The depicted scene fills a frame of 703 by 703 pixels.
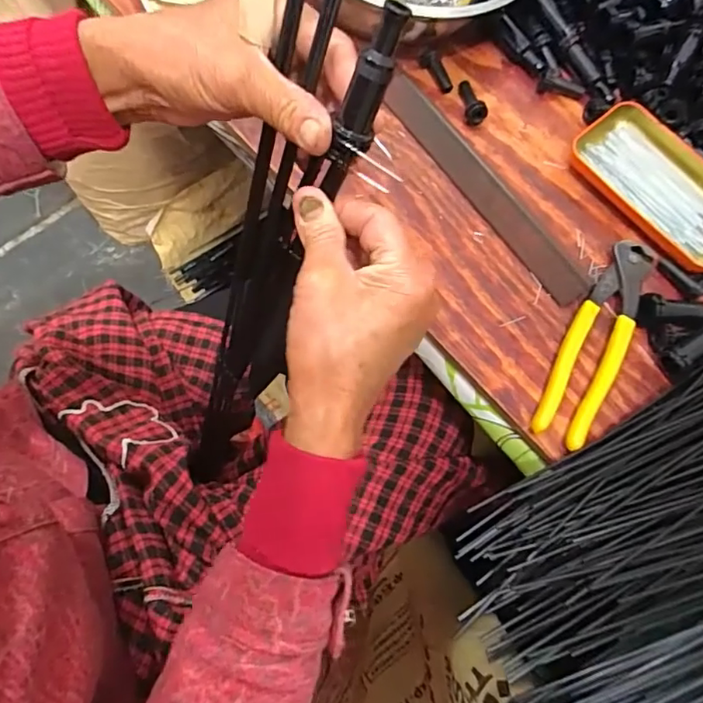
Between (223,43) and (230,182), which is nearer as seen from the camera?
(223,43)

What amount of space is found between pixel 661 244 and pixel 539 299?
11.0cm

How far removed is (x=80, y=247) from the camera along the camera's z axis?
126.0cm

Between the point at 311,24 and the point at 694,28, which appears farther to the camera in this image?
the point at 694,28

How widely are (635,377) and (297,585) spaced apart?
0.285 metres

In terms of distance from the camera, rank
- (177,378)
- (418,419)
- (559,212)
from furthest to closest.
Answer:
(177,378), (418,419), (559,212)

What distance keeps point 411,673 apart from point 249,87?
0.763 meters

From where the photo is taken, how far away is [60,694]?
223 millimetres

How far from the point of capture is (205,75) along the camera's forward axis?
0.262 metres

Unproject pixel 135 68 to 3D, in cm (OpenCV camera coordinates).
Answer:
(-11.0, -14.4, 27.3)

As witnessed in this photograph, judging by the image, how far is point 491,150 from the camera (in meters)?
0.445

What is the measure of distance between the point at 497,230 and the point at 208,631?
33.5cm

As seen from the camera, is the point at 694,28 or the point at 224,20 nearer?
the point at 224,20

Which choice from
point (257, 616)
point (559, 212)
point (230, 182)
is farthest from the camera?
point (230, 182)

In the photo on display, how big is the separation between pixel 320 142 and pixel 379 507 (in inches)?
11.78

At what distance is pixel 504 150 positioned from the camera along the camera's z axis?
447 mm

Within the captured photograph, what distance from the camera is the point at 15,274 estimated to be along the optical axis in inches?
49.11

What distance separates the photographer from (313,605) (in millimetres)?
259

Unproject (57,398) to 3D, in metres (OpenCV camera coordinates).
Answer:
(-0.246, 0.039, 0.447)

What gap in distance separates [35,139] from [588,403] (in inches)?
15.09

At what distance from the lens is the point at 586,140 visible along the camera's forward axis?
1.490ft

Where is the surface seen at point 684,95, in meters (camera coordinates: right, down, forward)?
(0.266, -0.205, 0.428)

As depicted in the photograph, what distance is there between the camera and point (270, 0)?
0.268 metres
